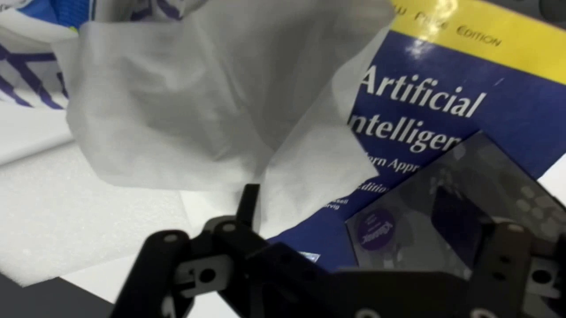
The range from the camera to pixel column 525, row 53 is 177 millimetres.
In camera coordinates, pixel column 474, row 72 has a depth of 181 millimetres.
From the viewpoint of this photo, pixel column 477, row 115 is 200 millimetres away.
